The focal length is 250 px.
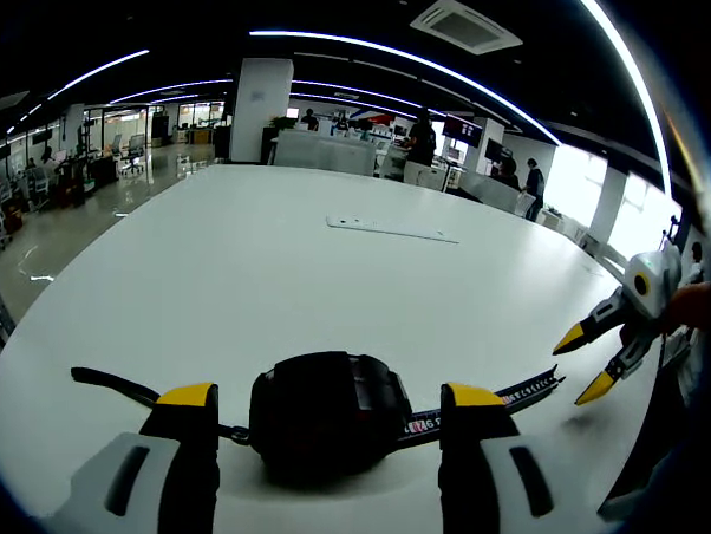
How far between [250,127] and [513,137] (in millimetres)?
6582

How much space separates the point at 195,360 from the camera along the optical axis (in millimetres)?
168

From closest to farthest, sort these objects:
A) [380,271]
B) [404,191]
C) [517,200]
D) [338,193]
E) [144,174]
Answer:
[380,271] < [338,193] < [404,191] < [517,200] < [144,174]

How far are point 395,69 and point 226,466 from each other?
5713 mm

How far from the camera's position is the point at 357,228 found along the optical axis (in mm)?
471

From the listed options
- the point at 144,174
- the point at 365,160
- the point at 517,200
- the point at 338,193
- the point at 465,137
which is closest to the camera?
the point at 338,193

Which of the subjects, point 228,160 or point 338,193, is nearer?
point 338,193

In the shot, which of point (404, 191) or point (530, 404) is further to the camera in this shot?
point (404, 191)

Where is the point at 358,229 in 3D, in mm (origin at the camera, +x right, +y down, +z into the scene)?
(6, -71, 472)

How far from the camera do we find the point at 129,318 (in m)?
0.17

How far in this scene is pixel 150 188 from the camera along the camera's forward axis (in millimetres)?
2659

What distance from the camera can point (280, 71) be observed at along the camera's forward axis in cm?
367.7

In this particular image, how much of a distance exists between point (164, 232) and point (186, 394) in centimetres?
37.6

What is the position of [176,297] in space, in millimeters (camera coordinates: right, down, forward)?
(-197, 33, 222)

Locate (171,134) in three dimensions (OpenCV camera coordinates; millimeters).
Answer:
(-4589, -3429, 4338)

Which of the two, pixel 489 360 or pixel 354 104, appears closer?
pixel 489 360

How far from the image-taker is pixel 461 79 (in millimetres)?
3401

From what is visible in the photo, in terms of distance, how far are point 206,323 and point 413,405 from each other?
0.21 m

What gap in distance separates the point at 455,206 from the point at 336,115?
5.92m

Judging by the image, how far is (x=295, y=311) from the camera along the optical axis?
25.1 centimetres

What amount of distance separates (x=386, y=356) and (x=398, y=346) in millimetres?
19

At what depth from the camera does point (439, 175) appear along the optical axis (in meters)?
2.88

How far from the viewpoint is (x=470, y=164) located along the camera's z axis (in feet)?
11.46
